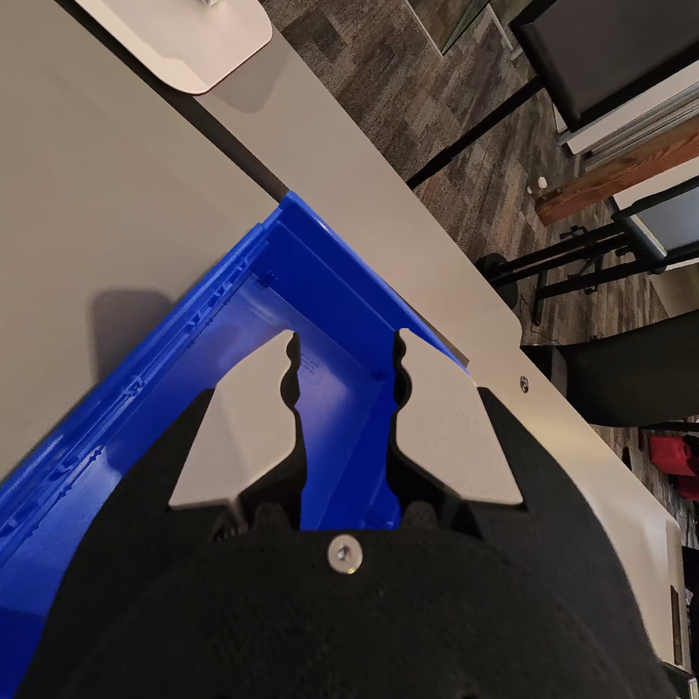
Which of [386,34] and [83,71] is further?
[386,34]

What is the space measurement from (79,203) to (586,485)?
0.982 m

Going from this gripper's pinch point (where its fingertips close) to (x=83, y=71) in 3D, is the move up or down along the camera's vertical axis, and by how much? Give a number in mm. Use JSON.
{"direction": "up", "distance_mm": 201}

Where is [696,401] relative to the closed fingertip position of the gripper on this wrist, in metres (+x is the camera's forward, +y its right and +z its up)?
(0.774, 1.091, -0.169)

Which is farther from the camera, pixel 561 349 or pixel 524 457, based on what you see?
pixel 561 349

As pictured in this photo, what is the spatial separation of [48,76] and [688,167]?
15.377 feet

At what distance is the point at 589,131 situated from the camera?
2908mm

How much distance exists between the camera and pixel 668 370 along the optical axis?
0.873 meters

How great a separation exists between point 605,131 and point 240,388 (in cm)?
432.8

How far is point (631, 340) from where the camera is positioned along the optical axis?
83.9cm

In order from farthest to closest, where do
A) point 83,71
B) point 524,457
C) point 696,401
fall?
point 696,401, point 83,71, point 524,457

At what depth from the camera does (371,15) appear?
5.248 ft

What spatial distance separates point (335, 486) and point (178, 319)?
0.712ft

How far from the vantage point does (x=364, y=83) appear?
148.6 cm

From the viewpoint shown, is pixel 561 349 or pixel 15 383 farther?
pixel 561 349

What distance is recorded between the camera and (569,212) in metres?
2.356

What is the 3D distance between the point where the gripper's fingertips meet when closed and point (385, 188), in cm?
32.4

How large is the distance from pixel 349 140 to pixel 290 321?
253 mm

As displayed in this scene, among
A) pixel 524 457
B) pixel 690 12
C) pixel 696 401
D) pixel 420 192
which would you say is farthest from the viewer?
pixel 420 192

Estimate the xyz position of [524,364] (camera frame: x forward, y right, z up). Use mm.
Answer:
(603, 359, -30)

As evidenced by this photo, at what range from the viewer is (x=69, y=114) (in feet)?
0.690

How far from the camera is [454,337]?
1.415 ft

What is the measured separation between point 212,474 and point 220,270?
0.392ft

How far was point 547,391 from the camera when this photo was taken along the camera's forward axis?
0.647 m

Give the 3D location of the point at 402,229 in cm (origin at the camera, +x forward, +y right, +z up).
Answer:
(39.8, 7.1, 16.3)

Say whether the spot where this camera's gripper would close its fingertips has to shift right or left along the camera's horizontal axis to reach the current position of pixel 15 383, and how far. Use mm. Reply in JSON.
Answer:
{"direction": "left", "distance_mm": 201}

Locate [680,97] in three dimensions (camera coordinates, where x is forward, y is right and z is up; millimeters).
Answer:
(2552, 2881, 2197)
